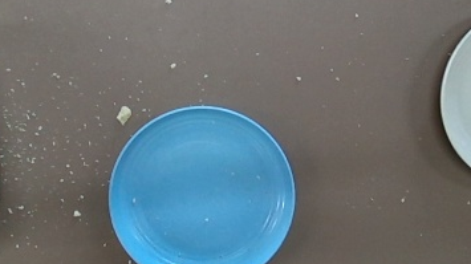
### What's the actual width across the blue plate near x=201, y=200?
[A] 11.9 inches
[B] 7.7 inches
[C] 5.0 inches
[D] 3.3 inches
B

### From this vantage point, how far off is the blue plate near x=201, y=200?
[A] 22.2 inches
[B] 12.0 inches
A

